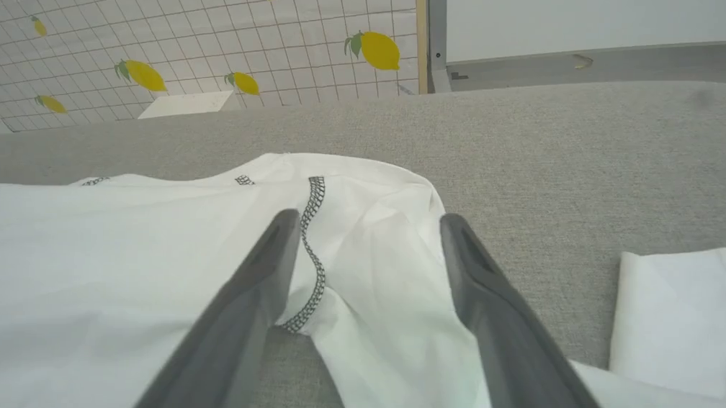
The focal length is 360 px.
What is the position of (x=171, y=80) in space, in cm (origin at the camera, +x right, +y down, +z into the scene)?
(-47.5, -30.7, 85.7)

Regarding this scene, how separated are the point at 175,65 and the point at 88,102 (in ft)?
1.047

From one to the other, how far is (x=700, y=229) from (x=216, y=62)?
0.887 m

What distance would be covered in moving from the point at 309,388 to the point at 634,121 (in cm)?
27.2

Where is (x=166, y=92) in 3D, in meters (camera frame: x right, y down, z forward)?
(-0.502, -0.285, 0.883)

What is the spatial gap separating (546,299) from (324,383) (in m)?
0.105

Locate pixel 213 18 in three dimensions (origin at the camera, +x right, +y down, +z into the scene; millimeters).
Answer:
(-321, -401, 738)

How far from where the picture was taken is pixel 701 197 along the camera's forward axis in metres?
0.194

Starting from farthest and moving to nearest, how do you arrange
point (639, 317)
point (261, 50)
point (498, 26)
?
point (498, 26), point (261, 50), point (639, 317)

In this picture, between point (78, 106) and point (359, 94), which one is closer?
point (359, 94)

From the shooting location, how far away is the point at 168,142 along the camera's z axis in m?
0.312

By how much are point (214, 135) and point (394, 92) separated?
58.7 cm

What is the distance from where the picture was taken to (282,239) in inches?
3.70

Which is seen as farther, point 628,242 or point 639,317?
point 628,242

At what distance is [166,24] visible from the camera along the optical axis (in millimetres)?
755

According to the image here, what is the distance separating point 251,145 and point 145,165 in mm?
89

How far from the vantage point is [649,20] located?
0.831 metres

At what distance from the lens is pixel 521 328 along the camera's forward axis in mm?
73

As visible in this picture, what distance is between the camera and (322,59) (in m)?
0.784

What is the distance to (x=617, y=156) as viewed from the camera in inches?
8.83

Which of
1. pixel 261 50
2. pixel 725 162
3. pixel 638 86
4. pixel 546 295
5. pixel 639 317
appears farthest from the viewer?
pixel 261 50

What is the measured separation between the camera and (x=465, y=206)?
0.209 meters

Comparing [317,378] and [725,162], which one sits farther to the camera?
[725,162]
